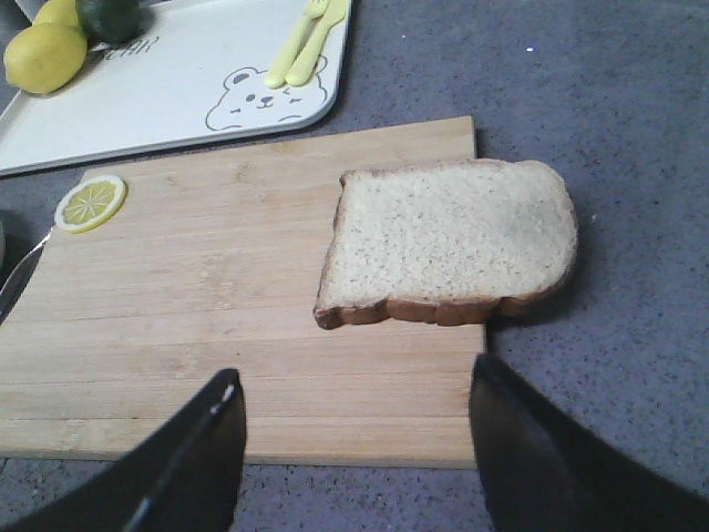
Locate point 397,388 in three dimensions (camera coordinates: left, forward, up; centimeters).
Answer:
(-2.3, 27.5, -6.8)

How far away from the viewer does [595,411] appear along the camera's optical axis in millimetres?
260

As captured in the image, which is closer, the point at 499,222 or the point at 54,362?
the point at 499,222

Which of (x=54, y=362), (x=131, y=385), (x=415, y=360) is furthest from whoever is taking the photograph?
(x=54, y=362)

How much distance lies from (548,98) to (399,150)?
12.0 centimetres

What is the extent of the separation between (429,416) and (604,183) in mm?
188

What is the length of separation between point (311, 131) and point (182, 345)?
8.33 inches

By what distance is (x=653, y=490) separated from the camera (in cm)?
6.6

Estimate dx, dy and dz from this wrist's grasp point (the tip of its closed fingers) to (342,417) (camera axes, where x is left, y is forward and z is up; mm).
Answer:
(7, 157, -50)

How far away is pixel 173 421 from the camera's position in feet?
0.30

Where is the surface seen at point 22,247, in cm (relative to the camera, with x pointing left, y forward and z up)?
(26.9, 45.1, 0.5)

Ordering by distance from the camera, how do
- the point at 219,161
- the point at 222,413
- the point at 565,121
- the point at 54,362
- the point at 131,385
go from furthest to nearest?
the point at 219,161
the point at 565,121
the point at 54,362
the point at 131,385
the point at 222,413

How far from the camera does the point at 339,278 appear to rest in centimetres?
30.5

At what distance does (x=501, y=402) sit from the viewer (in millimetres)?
92

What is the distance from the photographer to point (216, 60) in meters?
0.56

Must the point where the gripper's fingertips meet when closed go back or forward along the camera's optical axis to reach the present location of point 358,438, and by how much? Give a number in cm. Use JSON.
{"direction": "forward", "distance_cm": 14.8}

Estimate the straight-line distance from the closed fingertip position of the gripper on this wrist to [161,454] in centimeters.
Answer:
4.8

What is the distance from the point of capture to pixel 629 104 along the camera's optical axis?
0.38 m

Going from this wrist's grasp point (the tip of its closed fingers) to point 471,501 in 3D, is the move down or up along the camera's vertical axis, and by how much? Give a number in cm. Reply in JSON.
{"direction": "down", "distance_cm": 8.1}

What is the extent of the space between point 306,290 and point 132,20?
469 millimetres

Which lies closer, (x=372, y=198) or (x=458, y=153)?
(x=372, y=198)

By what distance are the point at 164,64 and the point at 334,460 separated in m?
0.48

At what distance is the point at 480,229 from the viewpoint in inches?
11.84

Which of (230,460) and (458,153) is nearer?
(230,460)

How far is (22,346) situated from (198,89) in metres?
0.29

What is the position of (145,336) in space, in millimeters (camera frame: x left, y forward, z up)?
(127, 340, -51)

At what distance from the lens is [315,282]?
33.2cm
